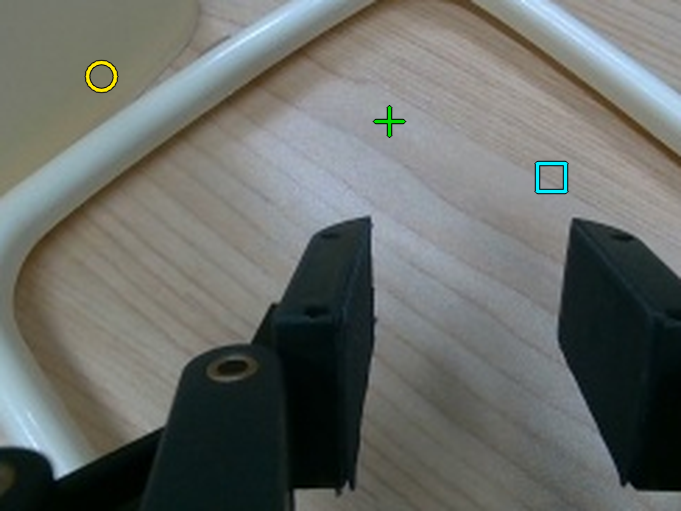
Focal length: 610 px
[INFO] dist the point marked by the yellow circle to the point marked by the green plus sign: 7 centimeters.
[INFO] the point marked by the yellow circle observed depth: 16 centimeters.
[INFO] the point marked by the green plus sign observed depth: 16 centimeters.
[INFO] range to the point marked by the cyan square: 15 centimeters.
